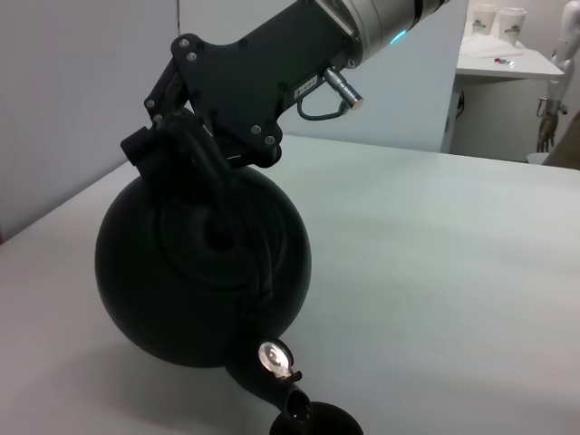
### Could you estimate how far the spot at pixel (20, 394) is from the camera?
About 34.8 centimetres from the camera.

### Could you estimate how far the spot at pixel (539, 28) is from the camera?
About 209.0 centimetres from the camera.

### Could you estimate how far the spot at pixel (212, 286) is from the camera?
About 29.2 centimetres from the camera.

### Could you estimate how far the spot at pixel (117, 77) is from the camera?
About 66.1 centimetres from the camera.

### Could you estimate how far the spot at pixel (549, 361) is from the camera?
About 39.5 centimetres from the camera.

